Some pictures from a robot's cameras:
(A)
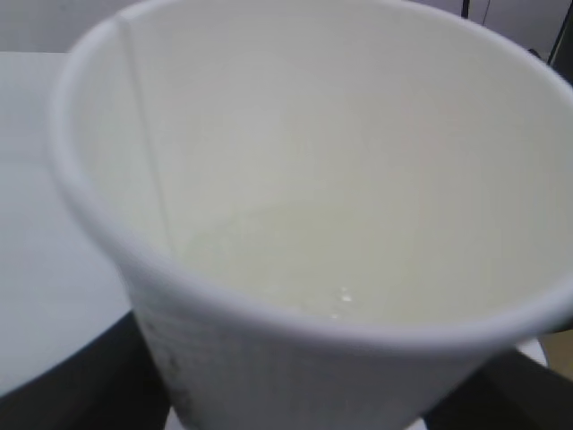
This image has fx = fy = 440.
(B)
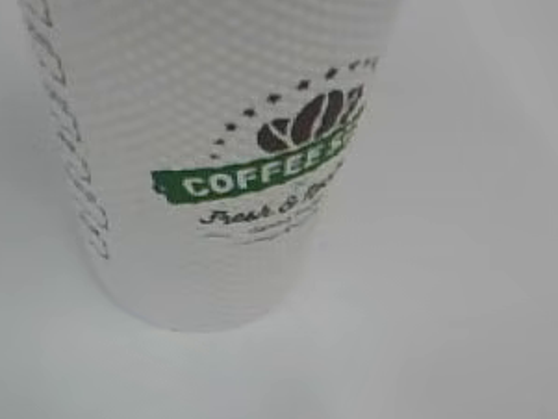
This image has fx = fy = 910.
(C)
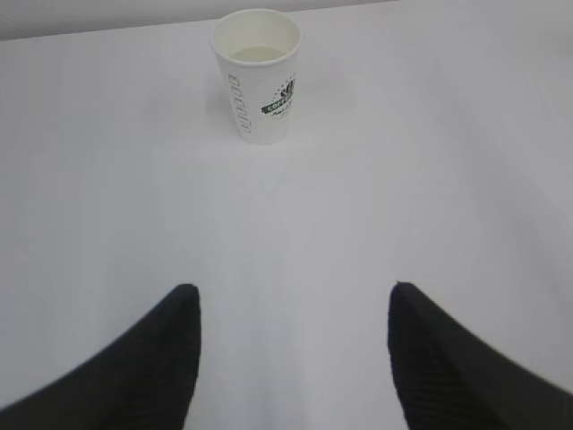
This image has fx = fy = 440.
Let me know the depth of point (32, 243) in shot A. Close to 27.8 cm.
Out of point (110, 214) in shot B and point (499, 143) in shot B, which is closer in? Point (110, 214) in shot B, it seems.
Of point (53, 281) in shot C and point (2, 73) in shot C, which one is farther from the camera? It would be point (2, 73) in shot C.
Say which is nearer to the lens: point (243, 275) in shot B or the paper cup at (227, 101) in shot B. The paper cup at (227, 101) in shot B is closer to the camera.
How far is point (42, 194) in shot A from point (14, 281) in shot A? Around 8.5 cm, point to point.
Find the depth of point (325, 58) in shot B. Somewhere near 16.6 cm.
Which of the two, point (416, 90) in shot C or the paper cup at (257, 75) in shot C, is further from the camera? That would be point (416, 90) in shot C.
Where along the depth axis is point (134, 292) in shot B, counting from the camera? It's about 22.5 cm away.
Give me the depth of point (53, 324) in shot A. That's 23.4 cm.
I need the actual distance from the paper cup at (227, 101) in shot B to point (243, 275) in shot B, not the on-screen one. They're about 6.2 cm apart.
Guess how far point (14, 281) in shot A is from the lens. Around 25.4 cm.
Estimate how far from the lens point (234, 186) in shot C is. Roughly 45.4 cm.
